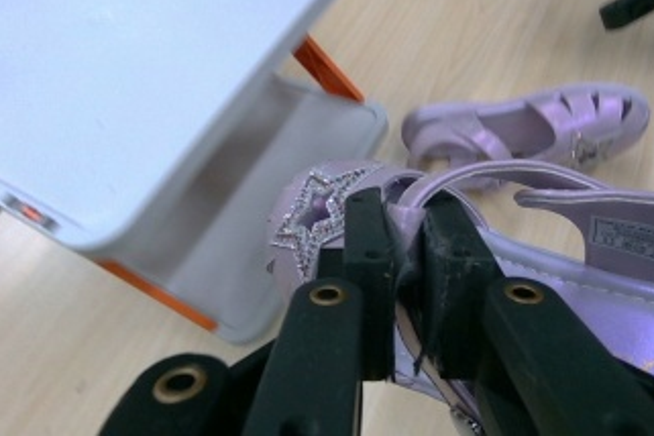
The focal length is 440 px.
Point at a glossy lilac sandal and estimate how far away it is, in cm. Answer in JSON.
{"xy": [567, 125], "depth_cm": 30.6}
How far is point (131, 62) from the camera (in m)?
0.251
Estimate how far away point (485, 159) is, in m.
0.315
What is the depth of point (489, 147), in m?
0.310
